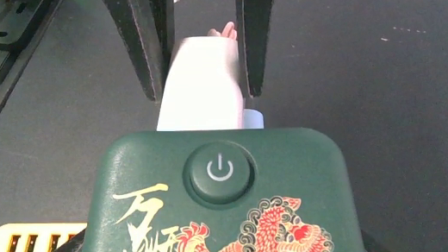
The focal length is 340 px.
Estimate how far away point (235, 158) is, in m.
0.073
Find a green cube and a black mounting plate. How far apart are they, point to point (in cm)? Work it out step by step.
Green cube: pixel (225, 197), depth ≈ 6.9 cm
Black mounting plate: pixel (2, 24), depth ≈ 29.6 cm
Difference in the image plane ≈ 21.4 cm
Depth difference = 29.6 - 6.9 = 22.7 cm
Straight-line distance = sqrt(difference in the image plane^2 + depth difference^2) = sqrt(21.4^2 + 22.7^2) = 31.2 cm
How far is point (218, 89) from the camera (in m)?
0.108
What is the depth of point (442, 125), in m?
0.255
